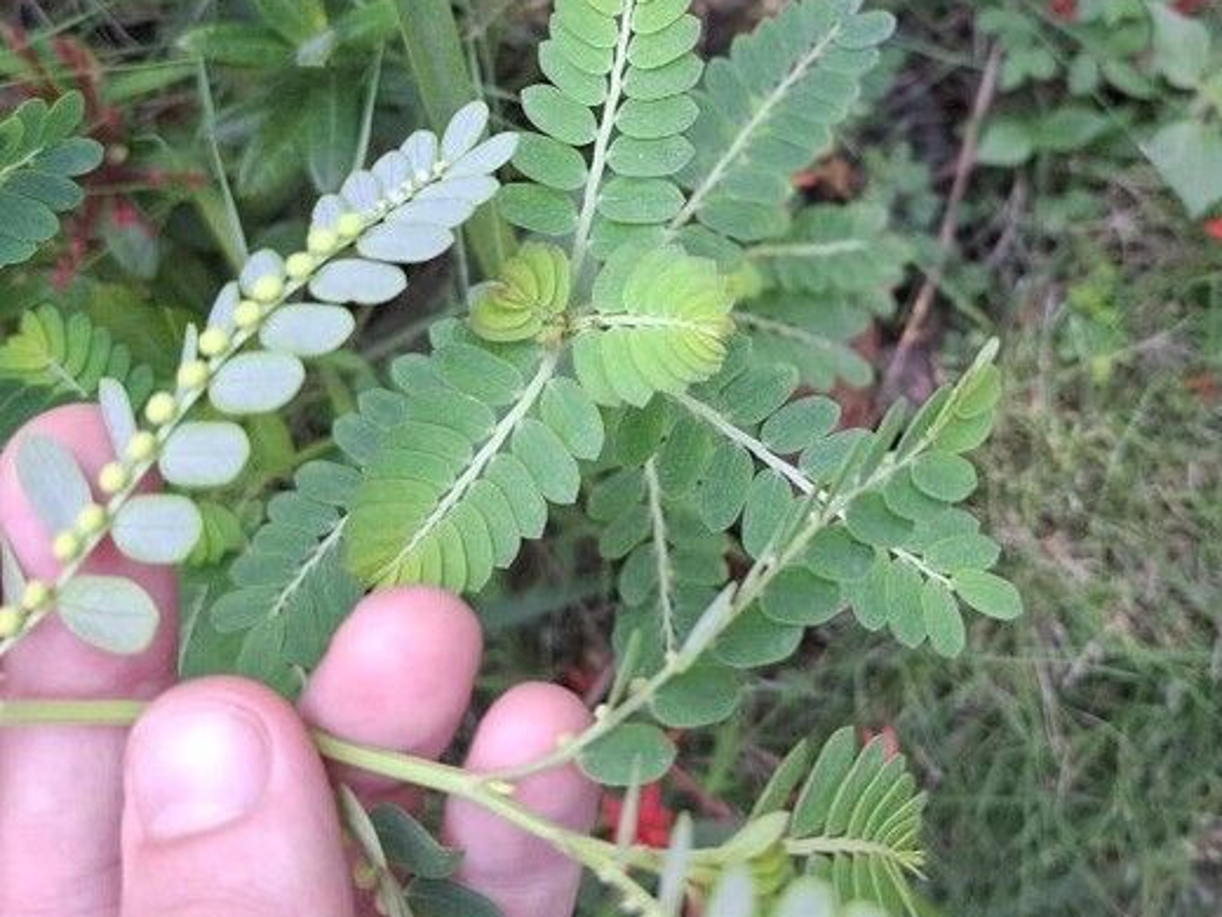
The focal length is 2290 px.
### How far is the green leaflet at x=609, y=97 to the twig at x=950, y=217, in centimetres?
15.3

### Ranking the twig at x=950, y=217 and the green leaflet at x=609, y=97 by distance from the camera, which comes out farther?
twig

